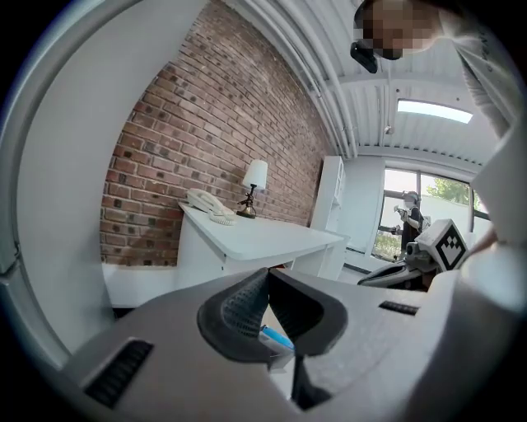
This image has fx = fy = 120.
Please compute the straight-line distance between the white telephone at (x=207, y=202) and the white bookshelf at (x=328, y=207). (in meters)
1.630 metres
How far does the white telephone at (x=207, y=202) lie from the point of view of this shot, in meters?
0.509 metres
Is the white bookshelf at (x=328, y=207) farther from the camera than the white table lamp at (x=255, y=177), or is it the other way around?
the white bookshelf
